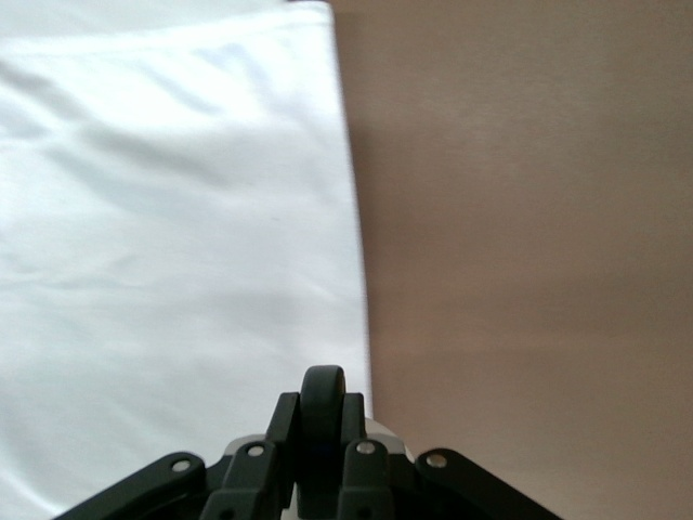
Operator: I want to know how far the point at (16, 431) is from the point at (539, 88).
A: 13.4cm B: 23.8cm C: 42.1cm
Robot: C
Operator: What is the distance between the camera and the point at (16, 431)?
A: 30.9cm B: 16.9cm
Robot: A
Operator: Checking: how far is the point at (173, 410) from my camera right now?
A: 16.3cm B: 29.5cm
Robot: B
Operator: Is the point at (133, 205) nearer than 10cm to the camera or not?
A: Yes B: No
Robot: B
Operator: The point at (142, 164) further away than the point at (252, 404)?
A: No B: Yes
Robot: A
Operator: Estimate the camera's range to the point at (528, 59).
A: 21.8cm B: 11.2cm C: 5.8cm
Robot: A
Operator: how far between the point at (528, 59) and the point at (142, 164)
A: 5.0cm B: 22.3cm C: 47.0cm D: 10.6cm
Robot: B
Operator: distance from camera to the point at (539, 88)?
A: 22.2cm B: 14.7cm C: 9.8cm D: 33.5cm
Robot: A
